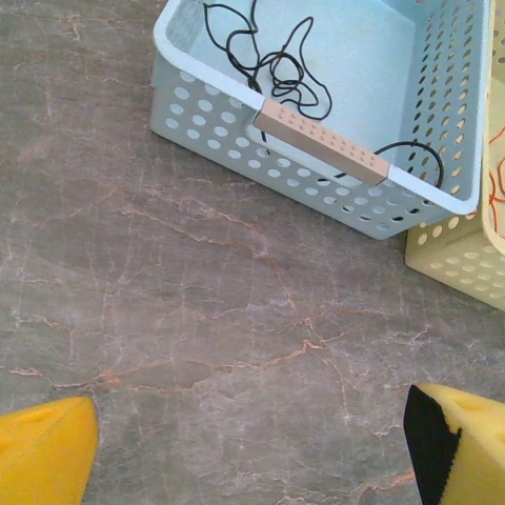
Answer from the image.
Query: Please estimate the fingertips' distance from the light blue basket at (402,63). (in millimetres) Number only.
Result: 404
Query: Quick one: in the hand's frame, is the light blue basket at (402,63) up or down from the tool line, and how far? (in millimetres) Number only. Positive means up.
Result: 64
